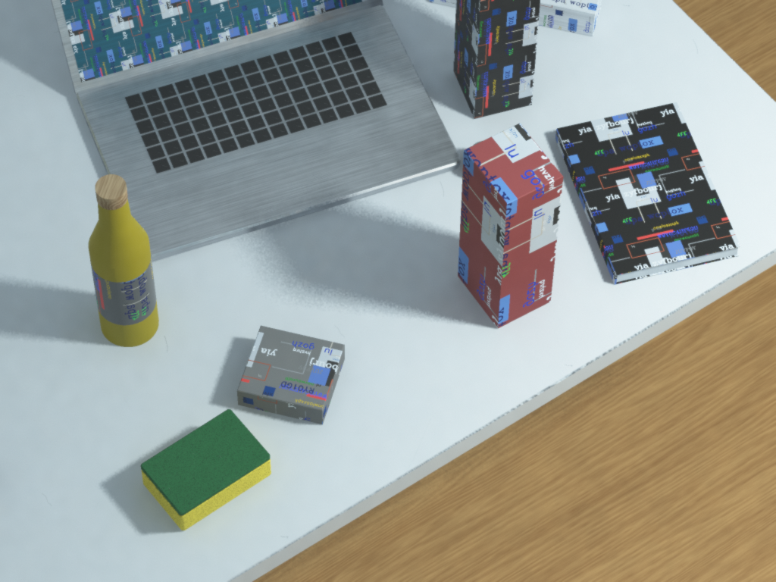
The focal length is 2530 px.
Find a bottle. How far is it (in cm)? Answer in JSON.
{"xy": [122, 268], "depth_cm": 247.4}
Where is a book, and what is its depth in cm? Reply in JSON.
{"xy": [646, 193], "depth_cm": 268.0}
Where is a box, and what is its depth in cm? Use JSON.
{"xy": [291, 374], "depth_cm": 253.6}
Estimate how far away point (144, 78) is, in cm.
277.5
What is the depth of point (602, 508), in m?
3.178
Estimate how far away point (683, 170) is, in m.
2.698
